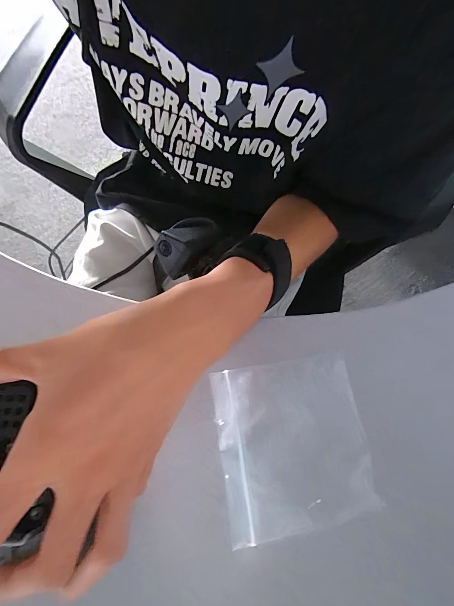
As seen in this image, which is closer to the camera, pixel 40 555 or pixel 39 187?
pixel 40 555

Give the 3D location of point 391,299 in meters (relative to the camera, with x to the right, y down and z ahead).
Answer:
(0.555, -0.009, 0.979)

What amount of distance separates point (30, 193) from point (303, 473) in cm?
143.7

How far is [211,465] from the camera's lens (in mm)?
201

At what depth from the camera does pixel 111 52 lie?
22.7cm

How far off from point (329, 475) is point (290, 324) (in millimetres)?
109

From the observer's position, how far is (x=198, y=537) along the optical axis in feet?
0.62

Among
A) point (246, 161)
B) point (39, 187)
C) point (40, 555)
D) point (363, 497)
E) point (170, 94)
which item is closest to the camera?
point (40, 555)

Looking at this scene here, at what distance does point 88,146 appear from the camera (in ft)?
4.16

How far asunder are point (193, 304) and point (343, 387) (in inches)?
5.15

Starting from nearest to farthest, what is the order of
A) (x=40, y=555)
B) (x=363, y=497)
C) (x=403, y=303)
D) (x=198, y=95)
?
(x=40, y=555) → (x=363, y=497) → (x=198, y=95) → (x=403, y=303)

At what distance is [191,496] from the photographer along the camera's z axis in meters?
0.20

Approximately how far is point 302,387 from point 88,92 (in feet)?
5.40

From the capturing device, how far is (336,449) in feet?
0.64

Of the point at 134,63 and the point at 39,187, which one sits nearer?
the point at 134,63

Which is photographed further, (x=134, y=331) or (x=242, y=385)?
(x=242, y=385)

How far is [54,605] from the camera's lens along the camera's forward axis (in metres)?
0.17

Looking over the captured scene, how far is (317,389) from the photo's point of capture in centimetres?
21.2

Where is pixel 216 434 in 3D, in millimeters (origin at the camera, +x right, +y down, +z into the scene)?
(-8, 94, 205)

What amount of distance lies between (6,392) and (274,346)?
173 millimetres

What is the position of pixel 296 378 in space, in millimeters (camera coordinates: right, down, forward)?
(52, 57, 216)

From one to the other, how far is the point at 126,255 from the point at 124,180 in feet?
0.33

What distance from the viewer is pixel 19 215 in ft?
3.89
